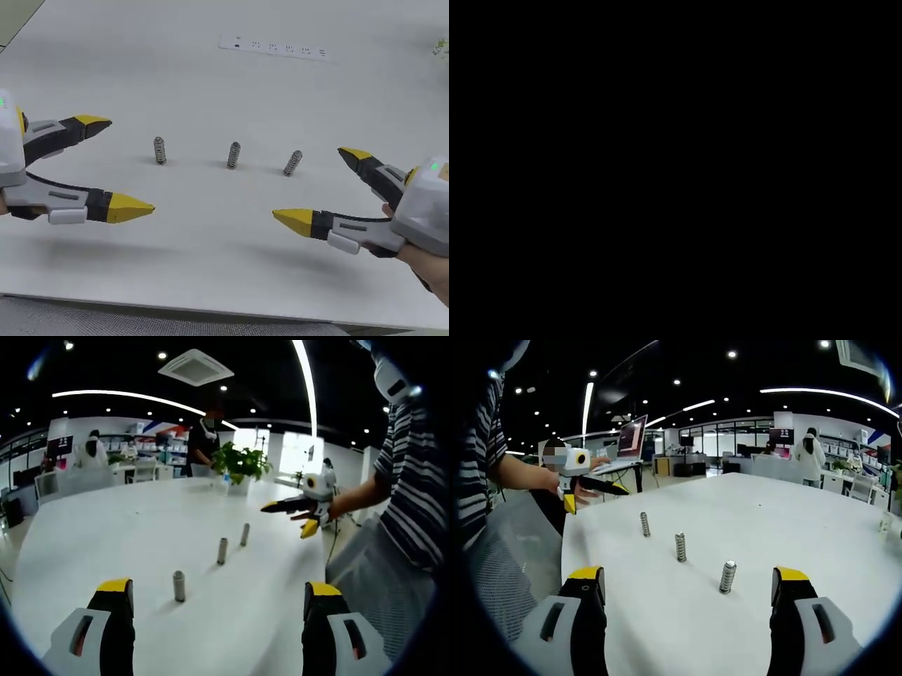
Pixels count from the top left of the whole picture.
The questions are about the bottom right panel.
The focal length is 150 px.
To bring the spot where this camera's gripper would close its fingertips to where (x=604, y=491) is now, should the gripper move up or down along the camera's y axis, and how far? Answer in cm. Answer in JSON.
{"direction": "up", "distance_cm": 9.9}

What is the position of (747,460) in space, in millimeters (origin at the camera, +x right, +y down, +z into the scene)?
(1917, -1392, 4037)

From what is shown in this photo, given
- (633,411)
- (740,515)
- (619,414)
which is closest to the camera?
(740,515)

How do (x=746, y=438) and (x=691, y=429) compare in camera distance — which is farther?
(x=691, y=429)

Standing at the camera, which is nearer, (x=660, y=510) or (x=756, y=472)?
(x=660, y=510)

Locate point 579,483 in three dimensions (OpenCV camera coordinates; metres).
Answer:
(-0.251, -0.056, 0.294)

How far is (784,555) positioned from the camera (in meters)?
0.229

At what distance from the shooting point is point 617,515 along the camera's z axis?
18.36 inches

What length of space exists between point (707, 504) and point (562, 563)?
18.94 inches

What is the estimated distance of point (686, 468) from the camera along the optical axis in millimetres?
5207

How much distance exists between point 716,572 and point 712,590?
1.57 inches

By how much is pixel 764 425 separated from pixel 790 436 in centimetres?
231.2

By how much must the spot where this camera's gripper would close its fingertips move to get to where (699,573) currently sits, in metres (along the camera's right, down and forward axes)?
(0.022, 0.047, 0.096)

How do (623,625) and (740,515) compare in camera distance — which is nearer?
(623,625)

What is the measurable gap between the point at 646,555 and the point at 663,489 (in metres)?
0.505

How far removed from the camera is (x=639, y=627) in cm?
12.9

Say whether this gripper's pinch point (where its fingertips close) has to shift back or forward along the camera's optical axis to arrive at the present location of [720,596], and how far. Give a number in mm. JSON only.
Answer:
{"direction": "forward", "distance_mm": 48}

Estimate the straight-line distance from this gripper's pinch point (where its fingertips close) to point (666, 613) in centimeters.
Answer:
8.4

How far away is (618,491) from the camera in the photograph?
12.99 inches

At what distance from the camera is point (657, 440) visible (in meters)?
5.427

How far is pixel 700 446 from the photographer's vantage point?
5.509 m

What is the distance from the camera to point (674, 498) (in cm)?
59.9

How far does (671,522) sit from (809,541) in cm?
36.6

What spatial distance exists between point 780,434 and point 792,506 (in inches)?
127.93

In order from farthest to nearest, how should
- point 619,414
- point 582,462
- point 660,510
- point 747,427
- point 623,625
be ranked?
point 747,427 > point 619,414 > point 660,510 > point 582,462 > point 623,625

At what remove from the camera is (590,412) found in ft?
11.830

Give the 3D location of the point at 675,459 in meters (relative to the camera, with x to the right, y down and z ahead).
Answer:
(-0.280, -1.707, 5.217)
